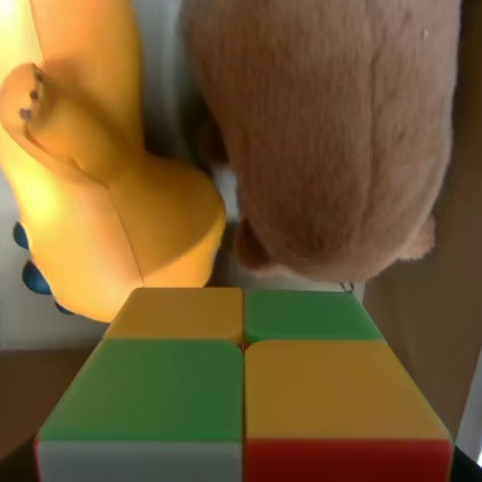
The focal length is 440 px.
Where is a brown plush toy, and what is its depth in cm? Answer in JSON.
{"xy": [327, 72], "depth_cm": 9.7}
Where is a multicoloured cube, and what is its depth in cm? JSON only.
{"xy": [234, 388], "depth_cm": 6.2}
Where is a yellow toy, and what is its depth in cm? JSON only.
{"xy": [71, 82], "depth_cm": 10.8}
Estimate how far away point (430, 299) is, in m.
0.15
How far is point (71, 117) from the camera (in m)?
0.10
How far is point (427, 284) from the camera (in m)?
0.15
